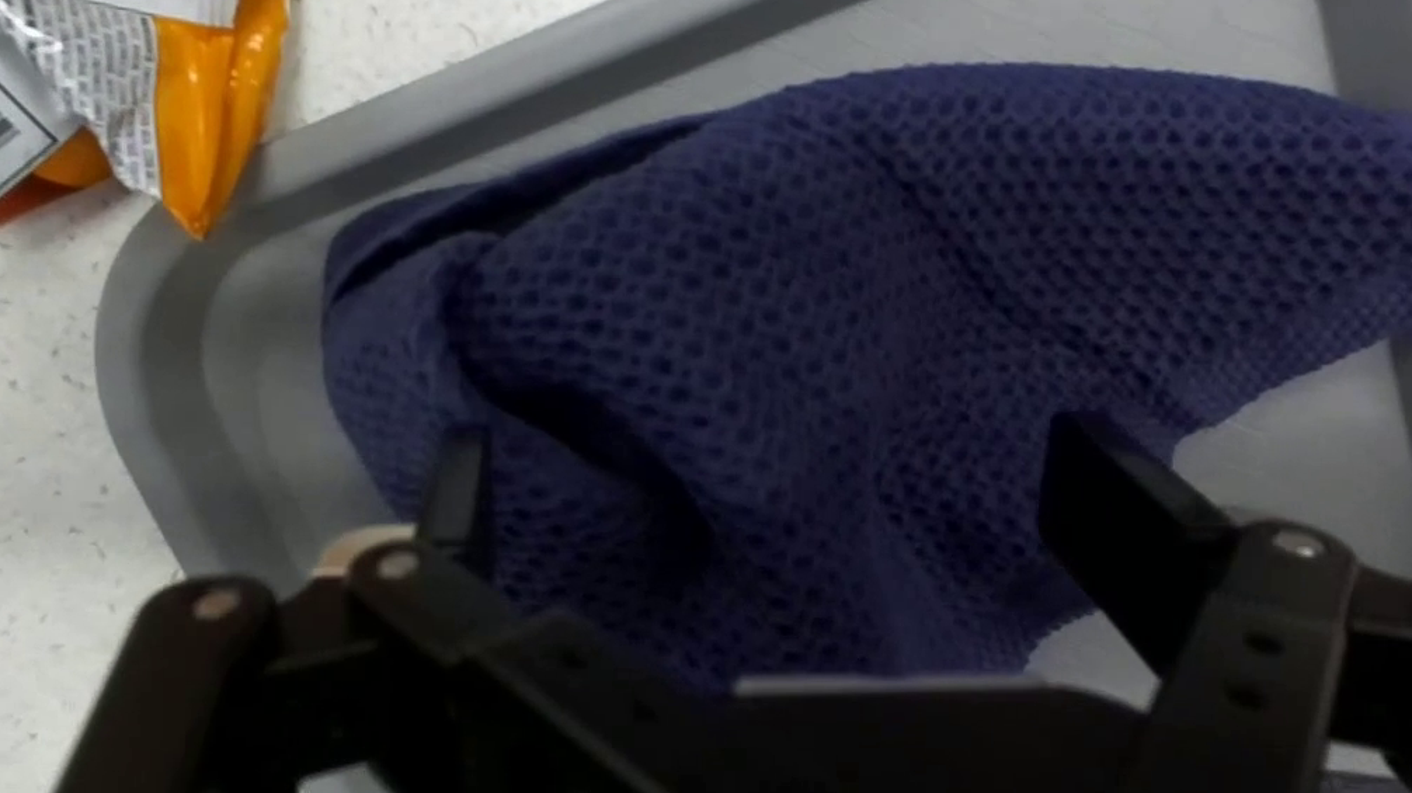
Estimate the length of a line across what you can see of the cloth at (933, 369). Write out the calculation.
Actual size: about 21.7 cm
Opposite edges: (327, 394), (1355, 353)
Apparent size = sqrt((1355 - 327)^2 + (394 - 353)^2) = 1029 px
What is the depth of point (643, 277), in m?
0.165
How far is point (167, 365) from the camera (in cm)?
25.1
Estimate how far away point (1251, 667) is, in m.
0.086
